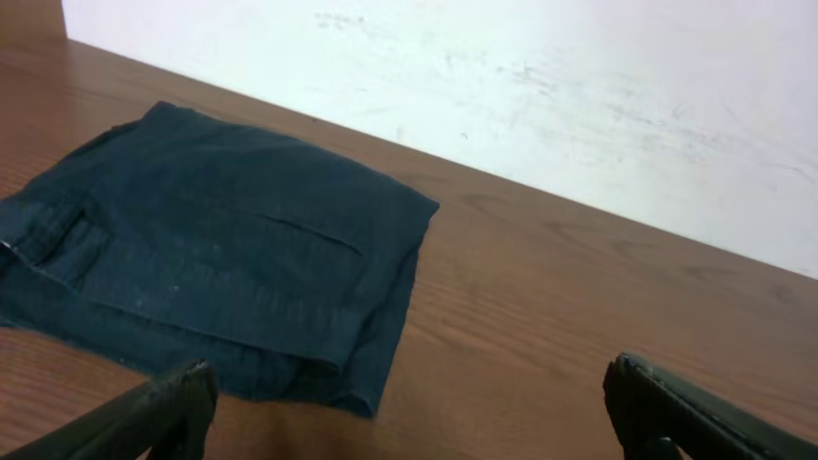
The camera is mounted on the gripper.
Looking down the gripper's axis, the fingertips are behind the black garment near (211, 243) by 16.8 centimeters.
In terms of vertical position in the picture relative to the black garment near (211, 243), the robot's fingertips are further down.
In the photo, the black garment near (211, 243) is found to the left of the gripper.
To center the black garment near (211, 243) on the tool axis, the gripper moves 13.0 centimeters to the left and 5.4 centimeters down.
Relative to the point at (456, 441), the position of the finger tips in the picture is higher.
